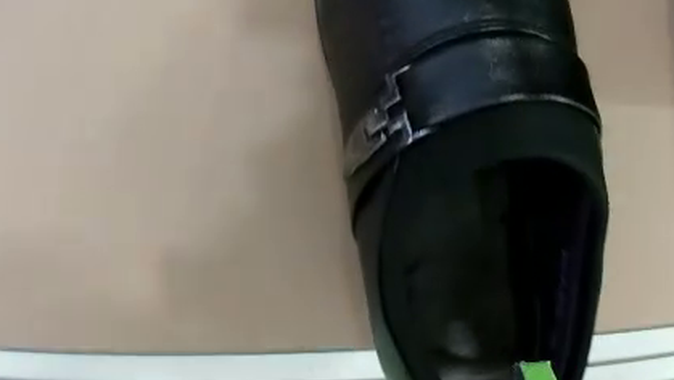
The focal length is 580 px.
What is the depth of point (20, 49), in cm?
21.3
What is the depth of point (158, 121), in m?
0.229
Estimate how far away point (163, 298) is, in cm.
25.3
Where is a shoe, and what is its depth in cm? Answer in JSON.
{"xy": [468, 116], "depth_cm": 15.0}
